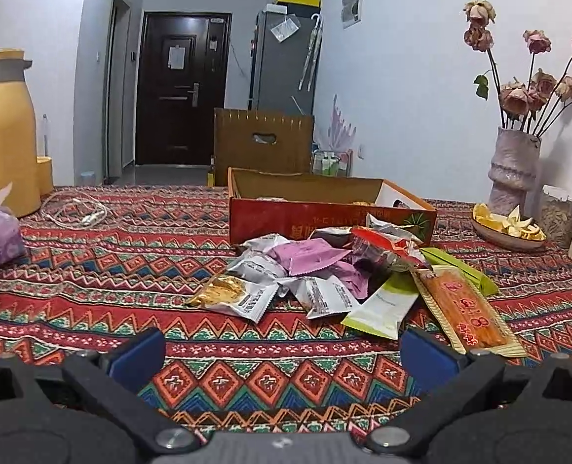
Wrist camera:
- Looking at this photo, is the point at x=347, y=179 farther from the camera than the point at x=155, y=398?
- Yes
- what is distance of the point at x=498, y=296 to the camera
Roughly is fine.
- 0.4 metres
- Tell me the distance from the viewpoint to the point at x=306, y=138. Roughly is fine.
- 1.4 metres
